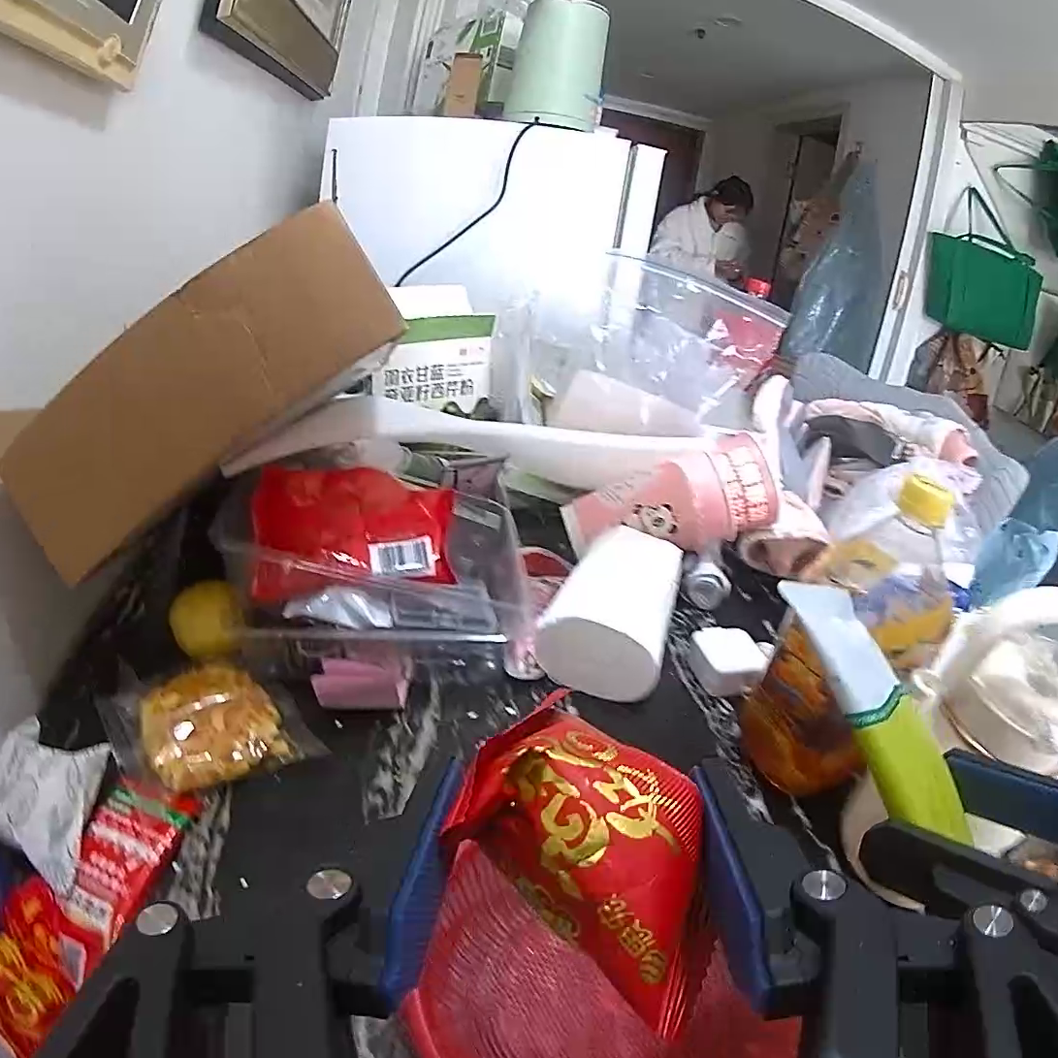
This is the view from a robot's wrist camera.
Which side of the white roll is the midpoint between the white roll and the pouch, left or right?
Right
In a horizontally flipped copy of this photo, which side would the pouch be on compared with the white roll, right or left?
Left
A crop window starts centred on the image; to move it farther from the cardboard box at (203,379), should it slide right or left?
Right
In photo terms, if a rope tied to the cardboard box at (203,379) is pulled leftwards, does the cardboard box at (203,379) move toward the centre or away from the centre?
Away from the centre
